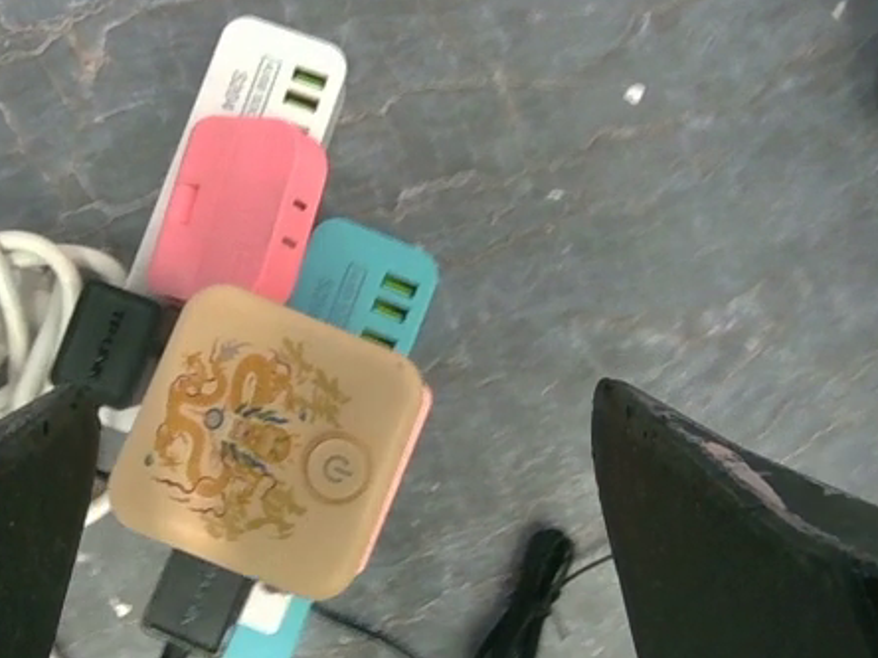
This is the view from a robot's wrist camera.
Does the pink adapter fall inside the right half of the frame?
no
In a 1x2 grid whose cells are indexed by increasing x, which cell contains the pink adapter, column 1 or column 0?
column 0
